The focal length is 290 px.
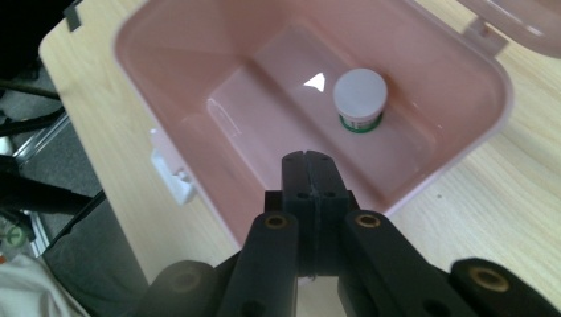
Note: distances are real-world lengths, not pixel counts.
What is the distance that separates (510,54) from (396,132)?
0.382 feet

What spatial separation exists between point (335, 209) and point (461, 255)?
211mm

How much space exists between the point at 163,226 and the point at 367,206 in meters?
0.215

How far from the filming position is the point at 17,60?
1.234 meters

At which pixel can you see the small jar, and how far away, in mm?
(359, 101), 219 mm

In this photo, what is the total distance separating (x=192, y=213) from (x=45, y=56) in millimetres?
353

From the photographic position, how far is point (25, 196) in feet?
1.525

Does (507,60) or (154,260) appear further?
(154,260)

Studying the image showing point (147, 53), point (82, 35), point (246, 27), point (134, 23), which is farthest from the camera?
point (82, 35)

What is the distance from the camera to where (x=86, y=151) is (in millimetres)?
365

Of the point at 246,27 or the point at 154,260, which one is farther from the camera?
the point at 154,260

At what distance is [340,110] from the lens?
222 mm

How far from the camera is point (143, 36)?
22.7 centimetres

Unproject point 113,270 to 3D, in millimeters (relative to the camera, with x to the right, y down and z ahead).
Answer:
(-237, 160, 405)

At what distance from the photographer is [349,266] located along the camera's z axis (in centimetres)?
7.5

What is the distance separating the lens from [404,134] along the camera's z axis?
10.26 inches

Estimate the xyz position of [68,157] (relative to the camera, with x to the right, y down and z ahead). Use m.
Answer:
(-0.915, -0.001, 1.231)

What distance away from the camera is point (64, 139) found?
125.6 centimetres
